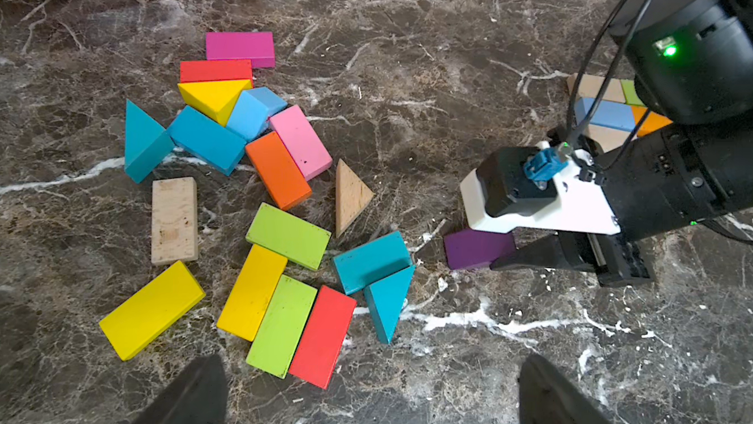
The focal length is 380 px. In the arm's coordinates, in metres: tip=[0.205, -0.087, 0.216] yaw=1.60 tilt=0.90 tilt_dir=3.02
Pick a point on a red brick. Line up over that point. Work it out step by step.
Red brick: at (322, 335)
Spot straight below the gripper: (314, 354)
Gap right in the picture ~ 0.005 m
Gap up in the picture ~ 0.012 m
Picture right, in the arm's axes = (cos(yaw), sin(yaw)) = (cos(1.60), sin(1.60)) = (-0.029, 1.000)
Picture up, in the arm's axes = (-sin(yaw), cos(yaw)) = (-1.000, -0.029)
Move = gap right * picture right + gap up * picture up = 0.005 * (-0.029, 1.000) + 0.012 * (-1.000, -0.029) = (-0.012, 0.005) m
Target = tip + move = (0.205, -0.087) + (-0.012, 0.005) = (0.193, -0.082) m
Length of the move = sqrt((-0.012)**2 + 0.005**2) = 0.013 m
Lined up to begin with (within 0.02 m)? 0.013 < 0.02, so yes
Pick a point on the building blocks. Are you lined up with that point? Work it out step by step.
Building blocks: at (280, 168)
Spot straight below the gripper: (314, 354)
Gap right in the picture ~ -0.036 m
Gap up in the picture ~ 0.131 m
Picture right, in the arm's axes = (cos(yaw), sin(yaw)) = (cos(1.60), sin(1.60)) = (-0.029, 1.000)
Picture up, in the arm's axes = (-sin(yaw), cos(yaw)) = (-1.000, -0.029)
Move = gap right * picture right + gap up * picture up = -0.036 * (-0.029, 1.000) + 0.131 * (-1.000, -0.029) = (-0.130, -0.040) m
Target = tip + move = (0.205, -0.087) + (-0.130, -0.040) = (0.075, -0.127) m
Length of the move = sqrt((-0.130)**2 + (-0.040)**2) = 0.136 m
Lined up (within 0.02 m)? 0.136 >= 0.02, so no
